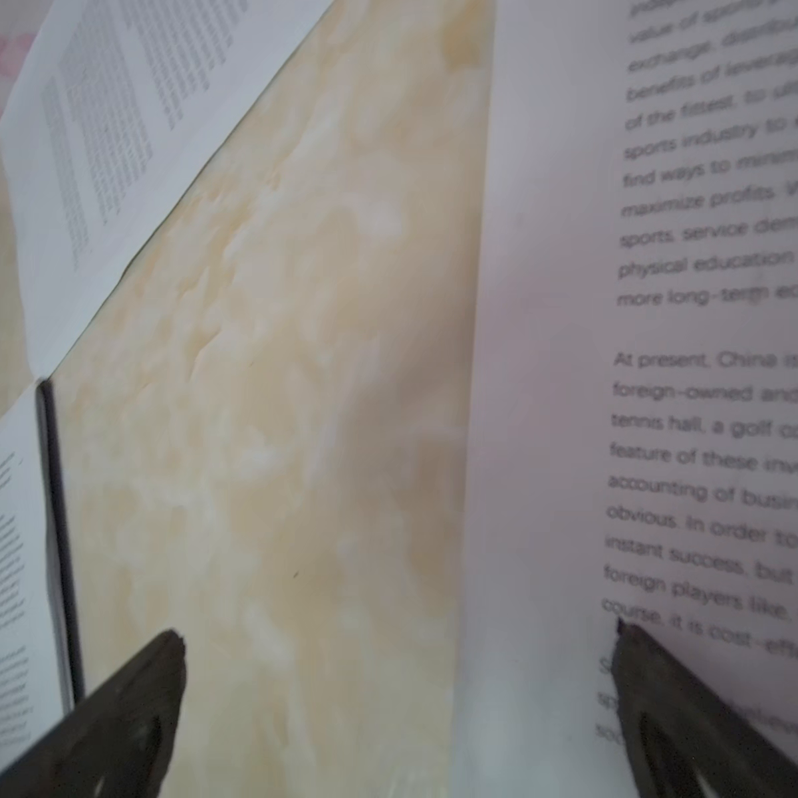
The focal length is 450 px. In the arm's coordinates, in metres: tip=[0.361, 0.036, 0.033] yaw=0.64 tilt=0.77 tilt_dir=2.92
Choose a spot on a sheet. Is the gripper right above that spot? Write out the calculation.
Sheet: at (753, 444)
Going straight down, the gripper lands at: (451, 612)
Gap right in the picture ≈ 0.066 m
Gap up in the picture ≈ 0.042 m
Picture right, in the arm's axes = (cos(yaw), sin(yaw)) = (cos(0.64), sin(0.64)) = (0.802, 0.597)
Picture up, in the arm's axes = (-sin(yaw), cos(yaw)) = (-0.597, 0.802)
Move = gap right · picture right + gap up · picture up = 0.066 · (0.802, 0.597) + 0.042 · (-0.597, 0.802) = (0.028, 0.073) m
Target = tip + move = (0.361, 0.036) + (0.028, 0.073) = (0.389, 0.109) m
Distance to move = √(0.028² + 0.073²) = 0.078 m
Lined up (within 0.02 m)? 0.078 ≥ 0.02, so no
